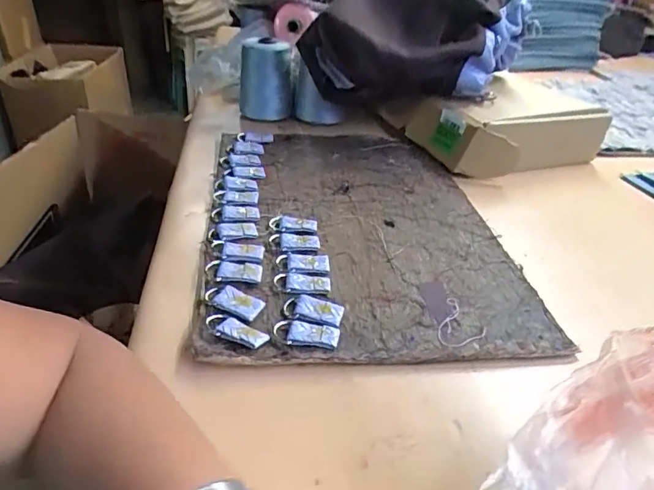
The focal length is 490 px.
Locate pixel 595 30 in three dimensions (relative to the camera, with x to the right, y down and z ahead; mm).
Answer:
(615, -491, 1113)

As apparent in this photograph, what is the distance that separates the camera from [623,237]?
1.742 ft

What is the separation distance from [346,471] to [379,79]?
1.637 feet

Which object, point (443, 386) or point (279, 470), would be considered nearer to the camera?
point (279, 470)

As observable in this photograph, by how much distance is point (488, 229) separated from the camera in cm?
51.1

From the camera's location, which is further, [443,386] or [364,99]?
[364,99]

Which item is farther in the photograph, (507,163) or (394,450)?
(507,163)

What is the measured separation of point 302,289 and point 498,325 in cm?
16.1

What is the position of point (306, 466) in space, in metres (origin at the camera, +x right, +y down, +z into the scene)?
(-0.012, 0.131, 0.288)

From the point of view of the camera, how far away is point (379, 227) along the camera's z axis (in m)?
0.50

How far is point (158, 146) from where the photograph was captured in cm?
99.9

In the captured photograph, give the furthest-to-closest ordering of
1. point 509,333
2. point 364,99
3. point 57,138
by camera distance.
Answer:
1. point 57,138
2. point 364,99
3. point 509,333

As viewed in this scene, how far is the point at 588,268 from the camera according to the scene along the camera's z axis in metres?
0.49

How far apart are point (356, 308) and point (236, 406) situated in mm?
125

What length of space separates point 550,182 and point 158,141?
0.75 meters

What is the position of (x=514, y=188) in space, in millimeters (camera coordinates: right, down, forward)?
(232, -70, 604)

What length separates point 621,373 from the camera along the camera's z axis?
10.61 inches

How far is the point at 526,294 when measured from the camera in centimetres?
42.5

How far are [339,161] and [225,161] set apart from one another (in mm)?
143

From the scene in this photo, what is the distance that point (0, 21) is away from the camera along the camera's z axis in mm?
1869

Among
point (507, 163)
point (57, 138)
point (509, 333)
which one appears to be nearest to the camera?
point (509, 333)

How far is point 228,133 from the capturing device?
679 millimetres

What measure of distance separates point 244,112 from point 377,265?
16.87 inches
